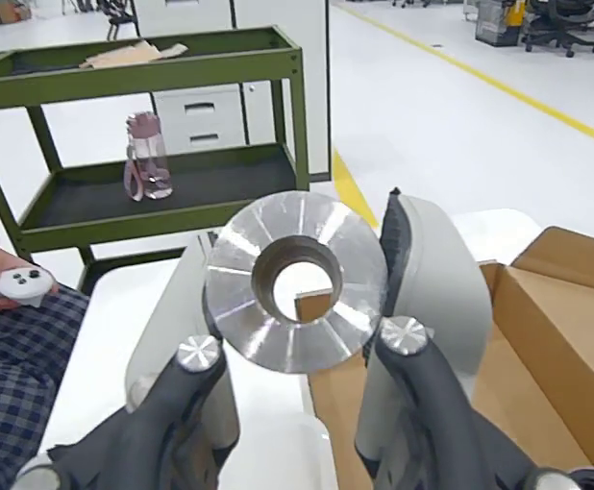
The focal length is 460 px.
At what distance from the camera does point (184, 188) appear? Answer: 1.19 meters
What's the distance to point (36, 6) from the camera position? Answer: 5.53 meters
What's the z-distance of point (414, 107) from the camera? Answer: 2.77 meters
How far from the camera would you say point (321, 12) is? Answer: 1.78 meters
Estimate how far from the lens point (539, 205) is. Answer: 1.76 meters
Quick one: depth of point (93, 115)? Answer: 2.98 meters
